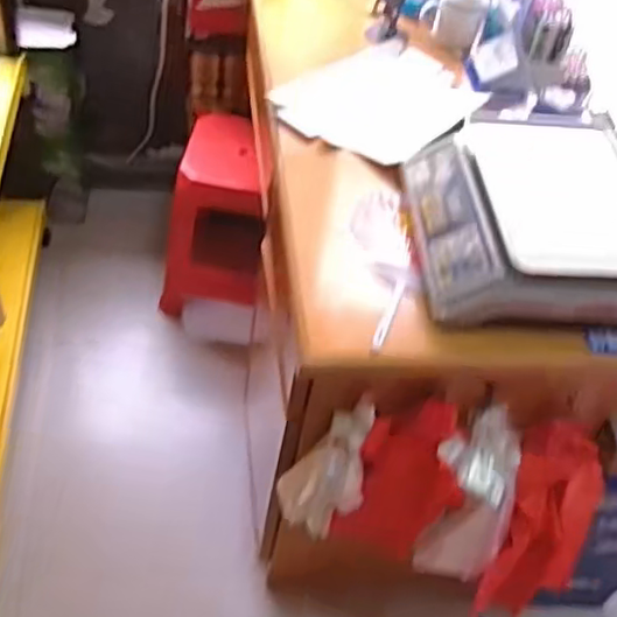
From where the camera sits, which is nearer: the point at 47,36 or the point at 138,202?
the point at 47,36

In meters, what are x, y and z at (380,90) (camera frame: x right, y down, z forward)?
(0.132, -0.400, 1.364)

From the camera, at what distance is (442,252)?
1.046 meters

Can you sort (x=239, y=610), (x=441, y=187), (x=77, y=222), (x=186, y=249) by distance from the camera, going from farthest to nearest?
(x=77, y=222) > (x=186, y=249) > (x=239, y=610) > (x=441, y=187)

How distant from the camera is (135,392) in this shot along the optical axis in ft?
6.670

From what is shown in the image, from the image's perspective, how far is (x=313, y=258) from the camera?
109.3cm

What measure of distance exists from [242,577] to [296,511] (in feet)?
2.198

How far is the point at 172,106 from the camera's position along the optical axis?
2.507m

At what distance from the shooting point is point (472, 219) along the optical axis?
40.84 inches

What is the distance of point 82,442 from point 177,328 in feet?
1.317

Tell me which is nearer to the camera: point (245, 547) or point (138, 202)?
point (245, 547)

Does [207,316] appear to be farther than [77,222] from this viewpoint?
No

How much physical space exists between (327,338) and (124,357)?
1202 mm

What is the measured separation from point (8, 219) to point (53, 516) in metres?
0.823

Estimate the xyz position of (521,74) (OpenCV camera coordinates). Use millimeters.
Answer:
(408, -449, 1435)

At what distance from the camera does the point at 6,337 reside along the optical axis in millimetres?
1729

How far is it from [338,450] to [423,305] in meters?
0.250

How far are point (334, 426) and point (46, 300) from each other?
3.992 ft

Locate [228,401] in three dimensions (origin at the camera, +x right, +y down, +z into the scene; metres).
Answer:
(-0.225, 0.260, 2.060)

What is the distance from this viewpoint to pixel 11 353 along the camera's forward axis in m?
1.732

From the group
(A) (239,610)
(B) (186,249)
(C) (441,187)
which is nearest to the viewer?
(C) (441,187)

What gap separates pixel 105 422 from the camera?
1989 mm

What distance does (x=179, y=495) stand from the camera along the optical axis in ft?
6.384
